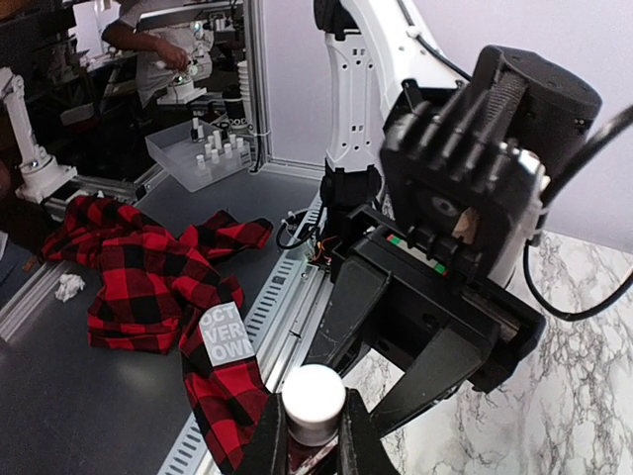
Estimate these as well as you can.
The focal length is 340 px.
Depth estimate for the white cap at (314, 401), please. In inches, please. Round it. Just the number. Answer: 3
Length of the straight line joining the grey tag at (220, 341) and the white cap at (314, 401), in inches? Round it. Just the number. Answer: 12
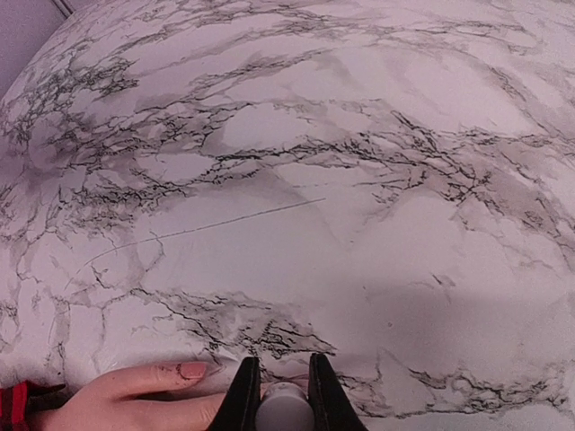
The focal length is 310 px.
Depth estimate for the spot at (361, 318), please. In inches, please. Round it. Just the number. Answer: 6
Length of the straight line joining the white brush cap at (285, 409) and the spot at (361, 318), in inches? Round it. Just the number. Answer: 4
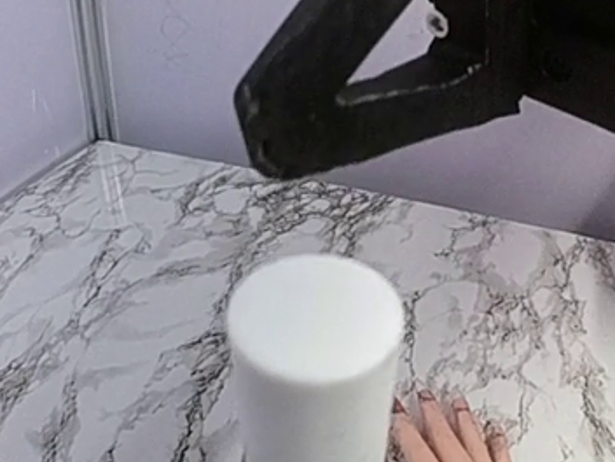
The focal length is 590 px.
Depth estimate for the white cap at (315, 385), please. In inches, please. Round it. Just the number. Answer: 2
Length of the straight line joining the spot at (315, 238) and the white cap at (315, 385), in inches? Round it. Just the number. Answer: 21
